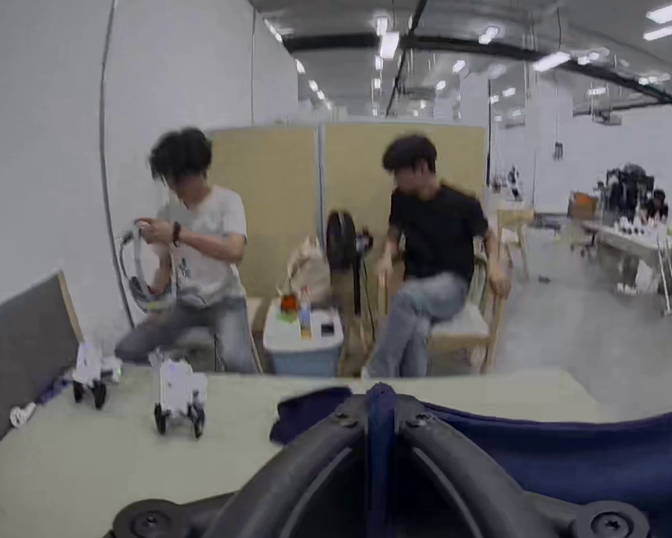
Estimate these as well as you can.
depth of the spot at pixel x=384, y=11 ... 4.8 meters
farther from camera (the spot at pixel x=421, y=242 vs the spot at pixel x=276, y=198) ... the spot at pixel x=276, y=198
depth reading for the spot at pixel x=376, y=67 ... 5.8 meters
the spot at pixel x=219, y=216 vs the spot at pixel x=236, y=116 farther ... the spot at pixel x=236, y=116
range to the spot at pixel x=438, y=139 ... 1.7 meters
